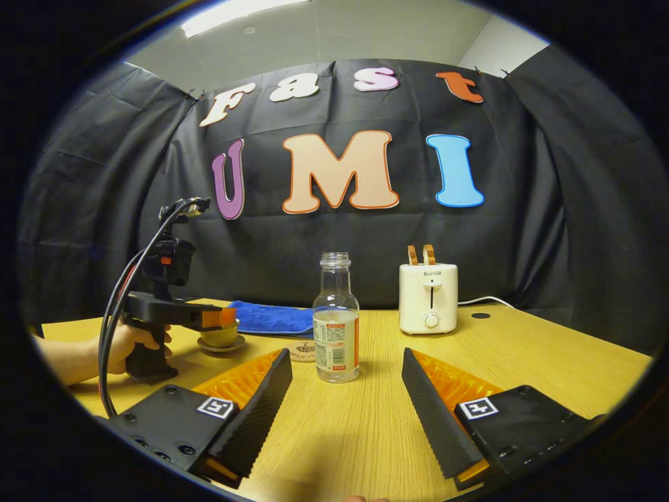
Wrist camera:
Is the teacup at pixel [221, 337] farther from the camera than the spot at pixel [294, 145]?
no

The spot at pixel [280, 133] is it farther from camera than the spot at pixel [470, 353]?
yes

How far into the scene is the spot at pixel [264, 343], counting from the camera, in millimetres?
416 millimeters

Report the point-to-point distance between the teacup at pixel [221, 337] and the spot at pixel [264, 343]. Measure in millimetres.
107 millimeters

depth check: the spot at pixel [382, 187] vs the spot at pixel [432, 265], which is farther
the spot at pixel [382, 187]

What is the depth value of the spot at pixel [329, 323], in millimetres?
267 millimeters

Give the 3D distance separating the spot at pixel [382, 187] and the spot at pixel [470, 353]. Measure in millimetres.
559 millimeters

